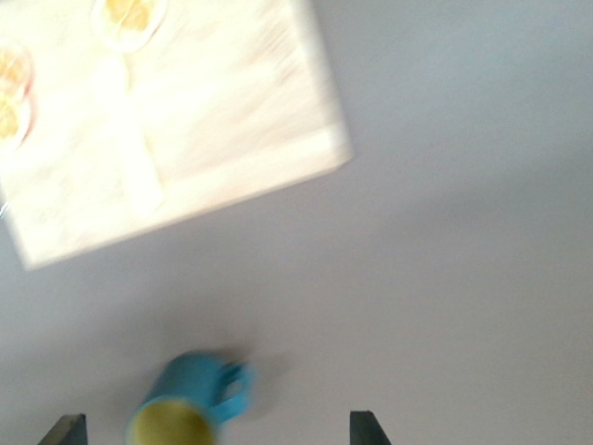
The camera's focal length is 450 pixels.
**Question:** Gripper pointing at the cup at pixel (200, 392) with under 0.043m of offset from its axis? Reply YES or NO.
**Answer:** NO

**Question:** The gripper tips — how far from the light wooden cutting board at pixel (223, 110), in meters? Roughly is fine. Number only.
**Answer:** 0.30

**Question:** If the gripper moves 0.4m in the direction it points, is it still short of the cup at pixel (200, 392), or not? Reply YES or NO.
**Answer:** NO

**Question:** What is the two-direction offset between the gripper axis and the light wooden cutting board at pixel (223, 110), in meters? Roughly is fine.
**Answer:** left by 0.01 / up by 0.16

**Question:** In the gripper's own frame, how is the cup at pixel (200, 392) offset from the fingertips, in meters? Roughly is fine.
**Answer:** left by 0.03 / down by 0.08 / forward by 0.22

